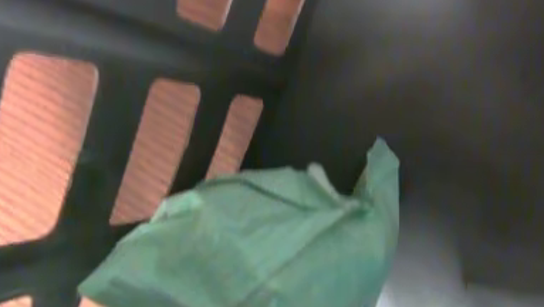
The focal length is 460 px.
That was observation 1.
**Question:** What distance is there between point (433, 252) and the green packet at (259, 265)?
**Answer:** 5.1 cm

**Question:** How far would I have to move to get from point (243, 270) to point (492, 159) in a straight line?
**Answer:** 6.1 cm

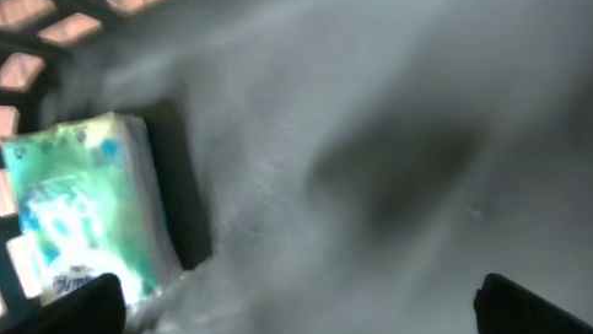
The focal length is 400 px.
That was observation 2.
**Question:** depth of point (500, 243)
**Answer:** 14.9 cm

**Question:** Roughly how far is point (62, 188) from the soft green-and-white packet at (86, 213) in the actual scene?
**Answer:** 1.3 cm

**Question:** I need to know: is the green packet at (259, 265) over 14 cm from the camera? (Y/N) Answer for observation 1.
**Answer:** N

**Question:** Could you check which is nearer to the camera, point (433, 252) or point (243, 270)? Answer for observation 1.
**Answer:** Point (243, 270)

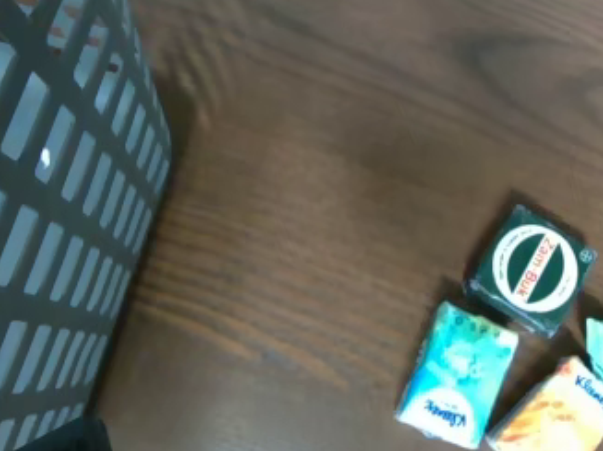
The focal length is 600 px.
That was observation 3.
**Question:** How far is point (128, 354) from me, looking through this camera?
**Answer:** 38.7 cm

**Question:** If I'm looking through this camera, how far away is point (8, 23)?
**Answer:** 17.2 cm

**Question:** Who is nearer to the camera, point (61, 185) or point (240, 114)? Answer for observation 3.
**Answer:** Point (61, 185)

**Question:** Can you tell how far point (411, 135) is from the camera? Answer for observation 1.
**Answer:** 10.6 cm

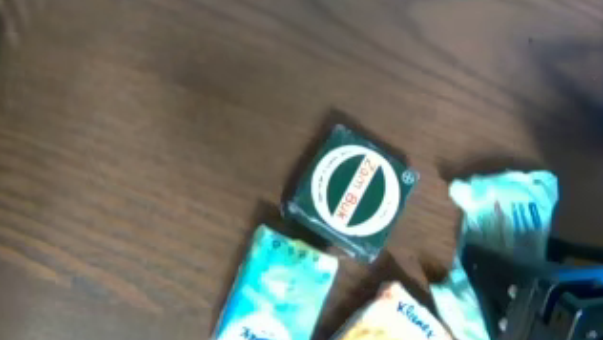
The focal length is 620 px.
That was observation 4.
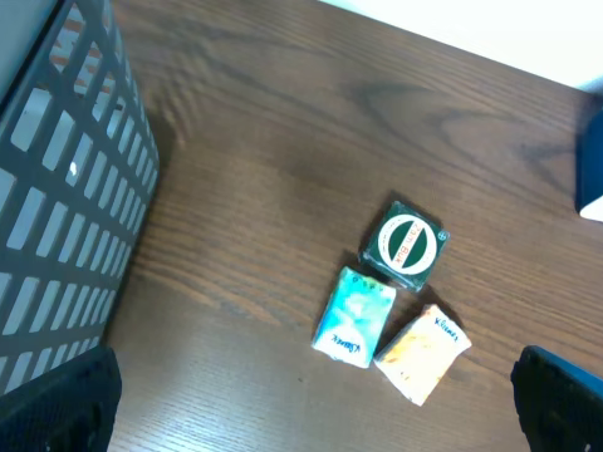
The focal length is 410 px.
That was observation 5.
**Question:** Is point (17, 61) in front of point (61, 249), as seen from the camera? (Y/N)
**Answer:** Y

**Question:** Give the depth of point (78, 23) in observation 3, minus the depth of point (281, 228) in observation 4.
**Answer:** -18.8 cm

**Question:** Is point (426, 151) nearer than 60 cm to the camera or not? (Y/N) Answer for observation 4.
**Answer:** Y

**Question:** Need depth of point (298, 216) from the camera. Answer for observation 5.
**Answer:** 40.0 cm

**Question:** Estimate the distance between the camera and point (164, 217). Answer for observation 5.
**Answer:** 39.0 cm

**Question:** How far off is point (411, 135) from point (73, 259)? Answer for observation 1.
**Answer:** 7.5 cm

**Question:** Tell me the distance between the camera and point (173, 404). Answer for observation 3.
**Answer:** 37.8 cm

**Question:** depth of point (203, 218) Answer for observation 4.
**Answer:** 38.7 cm

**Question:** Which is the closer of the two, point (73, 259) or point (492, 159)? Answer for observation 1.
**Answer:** Point (73, 259)

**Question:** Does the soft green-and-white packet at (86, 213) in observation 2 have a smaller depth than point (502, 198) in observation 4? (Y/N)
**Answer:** Y

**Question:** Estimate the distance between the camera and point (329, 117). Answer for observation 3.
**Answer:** 42.0 cm

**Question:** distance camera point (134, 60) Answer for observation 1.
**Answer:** 6.8 cm

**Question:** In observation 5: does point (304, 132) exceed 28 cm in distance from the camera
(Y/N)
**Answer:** Y

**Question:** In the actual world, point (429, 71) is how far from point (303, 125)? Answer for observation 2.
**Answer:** 5.1 cm

